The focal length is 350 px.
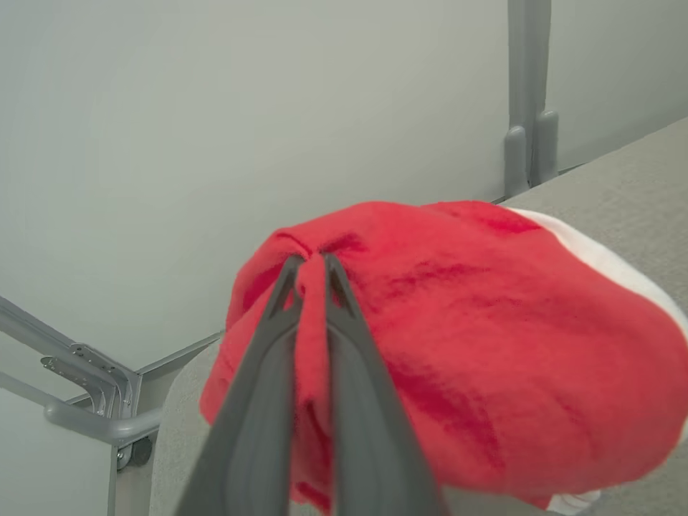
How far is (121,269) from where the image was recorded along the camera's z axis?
0.576m

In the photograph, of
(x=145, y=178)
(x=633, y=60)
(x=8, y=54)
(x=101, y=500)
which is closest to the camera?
(x=8, y=54)

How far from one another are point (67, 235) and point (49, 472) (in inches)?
15.50

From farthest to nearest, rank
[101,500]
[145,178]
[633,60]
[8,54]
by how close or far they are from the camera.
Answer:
1. [633,60]
2. [101,500]
3. [145,178]
4. [8,54]

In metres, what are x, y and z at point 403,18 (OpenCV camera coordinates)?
(0.082, -0.331, 0.478)

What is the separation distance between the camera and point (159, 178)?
50.1cm

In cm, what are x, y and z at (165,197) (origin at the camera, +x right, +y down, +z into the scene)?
(-28.3, -9.7, 52.3)

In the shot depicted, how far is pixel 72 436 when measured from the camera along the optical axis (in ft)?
1.909

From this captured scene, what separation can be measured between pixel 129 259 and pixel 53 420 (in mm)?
319

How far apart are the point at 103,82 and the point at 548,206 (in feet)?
1.800

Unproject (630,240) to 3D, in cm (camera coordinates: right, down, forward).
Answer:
(25.1, -1.6, 33.2)

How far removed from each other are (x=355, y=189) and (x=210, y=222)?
0.263 meters

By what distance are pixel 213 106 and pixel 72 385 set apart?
619 mm

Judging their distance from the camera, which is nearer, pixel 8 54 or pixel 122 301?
pixel 8 54

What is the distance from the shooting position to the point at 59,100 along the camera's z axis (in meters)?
0.394

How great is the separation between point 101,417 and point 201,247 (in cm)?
40.9

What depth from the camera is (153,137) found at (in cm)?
46.3

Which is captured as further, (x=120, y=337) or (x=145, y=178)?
(x=120, y=337)

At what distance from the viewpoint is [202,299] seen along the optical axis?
2.232ft

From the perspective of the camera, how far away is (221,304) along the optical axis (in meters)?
0.705

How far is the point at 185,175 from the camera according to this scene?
51.2cm

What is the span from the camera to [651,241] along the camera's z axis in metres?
0.325
